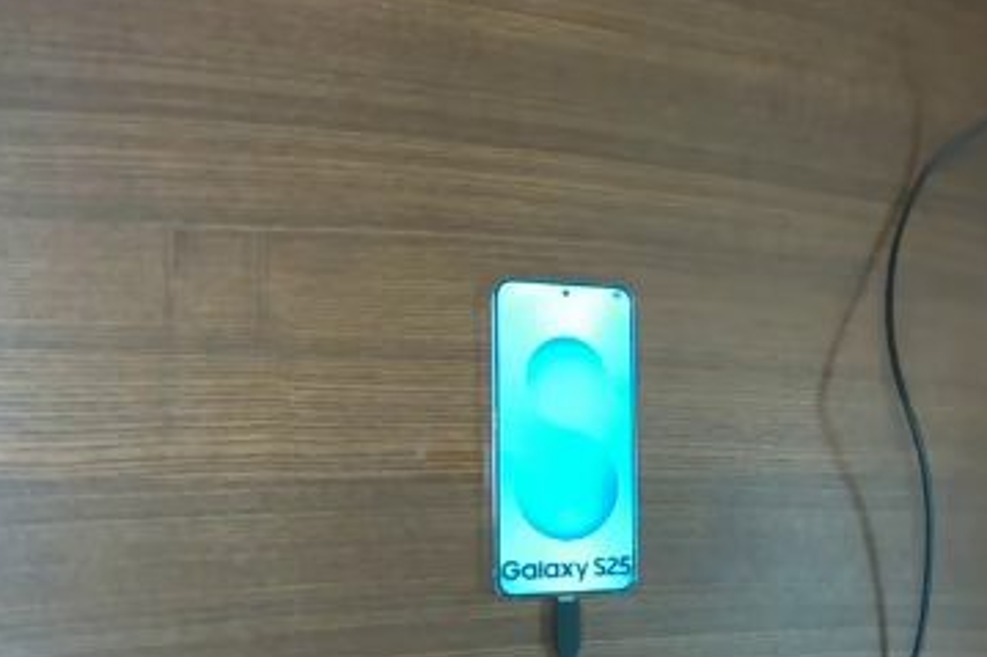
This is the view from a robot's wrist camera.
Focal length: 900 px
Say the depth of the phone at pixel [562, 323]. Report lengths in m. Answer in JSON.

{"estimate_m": 0.419}

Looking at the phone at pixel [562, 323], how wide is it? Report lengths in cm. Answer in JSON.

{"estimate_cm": 7.0}

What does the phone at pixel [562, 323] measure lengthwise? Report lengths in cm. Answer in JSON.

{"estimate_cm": 14.5}

